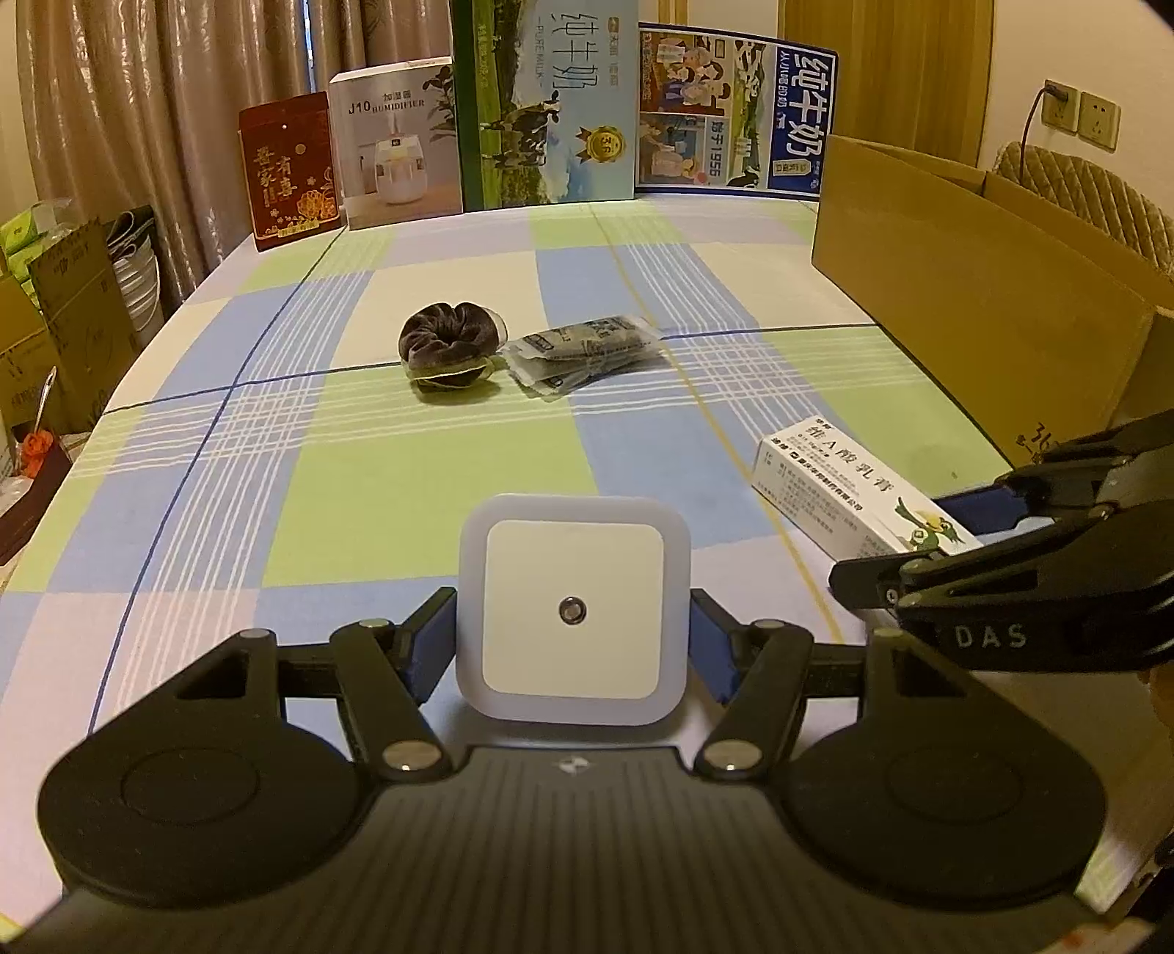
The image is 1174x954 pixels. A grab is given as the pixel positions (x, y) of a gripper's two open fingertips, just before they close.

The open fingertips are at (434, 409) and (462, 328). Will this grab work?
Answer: Yes

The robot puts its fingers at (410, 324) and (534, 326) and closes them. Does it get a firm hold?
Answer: No

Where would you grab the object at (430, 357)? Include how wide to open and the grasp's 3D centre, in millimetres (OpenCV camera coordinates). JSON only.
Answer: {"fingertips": [[388, 382], [527, 345]], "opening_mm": 84, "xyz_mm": [-65, -58, 304]}

